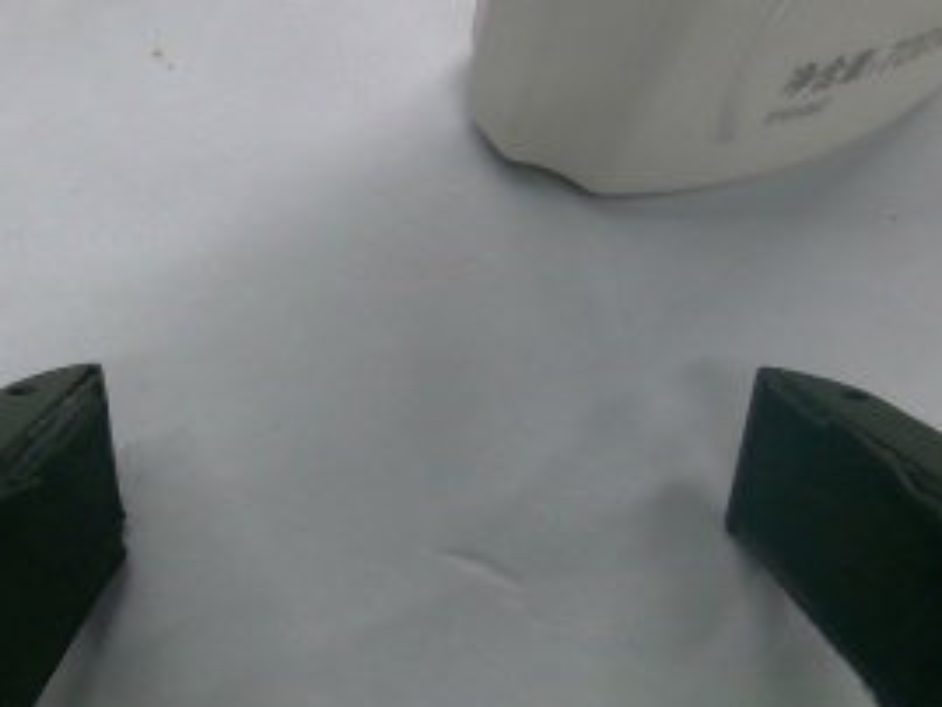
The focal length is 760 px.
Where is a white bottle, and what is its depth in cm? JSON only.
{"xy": [639, 96], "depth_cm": 10.5}
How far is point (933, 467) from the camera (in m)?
0.07
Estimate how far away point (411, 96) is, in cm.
13.4
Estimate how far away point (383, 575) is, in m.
0.10
